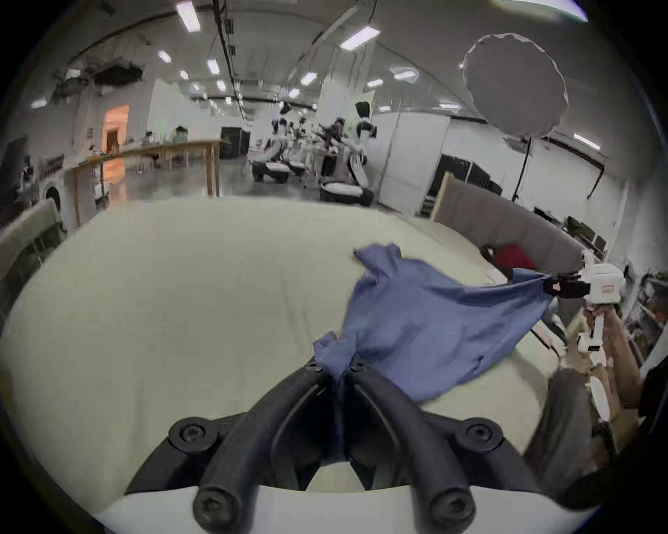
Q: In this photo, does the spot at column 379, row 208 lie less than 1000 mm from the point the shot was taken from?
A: No
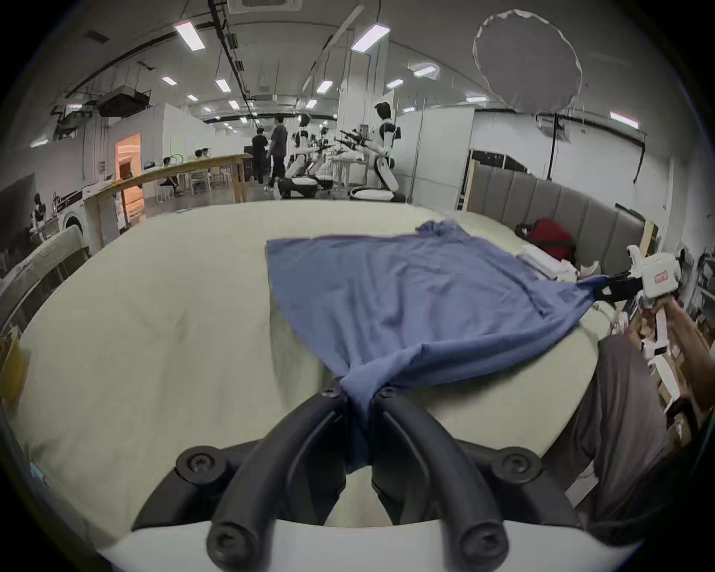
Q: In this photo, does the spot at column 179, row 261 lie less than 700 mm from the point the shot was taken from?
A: Yes
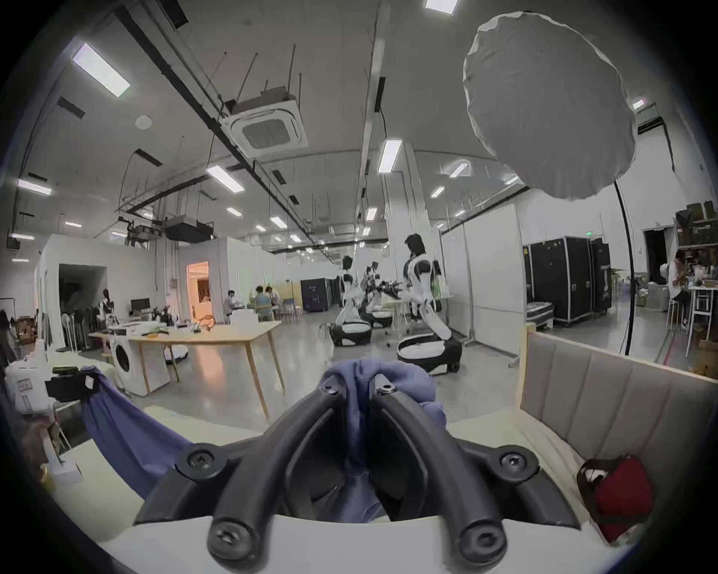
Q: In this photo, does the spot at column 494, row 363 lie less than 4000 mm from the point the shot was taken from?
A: Yes
